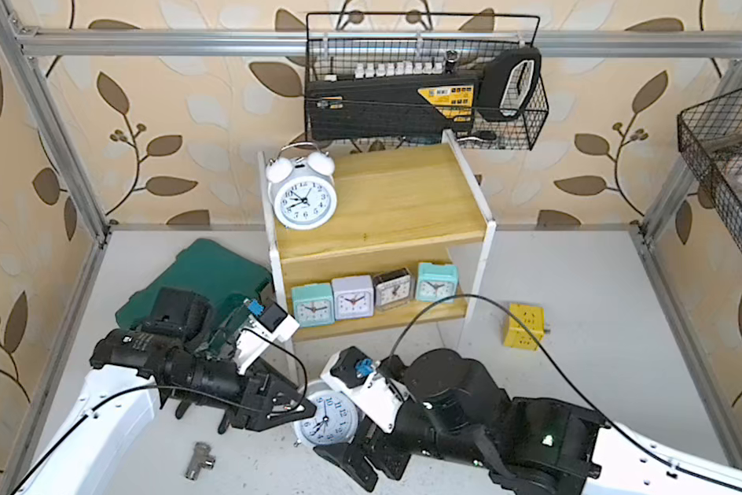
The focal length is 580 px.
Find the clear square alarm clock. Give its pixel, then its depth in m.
(391, 289), 0.875 m
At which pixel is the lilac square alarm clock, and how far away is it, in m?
(354, 296), 0.860 m
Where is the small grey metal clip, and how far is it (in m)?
(201, 457), 0.899 m
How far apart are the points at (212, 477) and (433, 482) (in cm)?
34.2
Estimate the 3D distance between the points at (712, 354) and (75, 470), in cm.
109.9
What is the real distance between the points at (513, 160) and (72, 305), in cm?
92.6
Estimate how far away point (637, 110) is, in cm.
105.0
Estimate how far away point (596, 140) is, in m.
1.10
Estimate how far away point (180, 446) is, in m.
0.94
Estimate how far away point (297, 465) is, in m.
0.91
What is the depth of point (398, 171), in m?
0.84
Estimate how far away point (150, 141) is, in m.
1.10
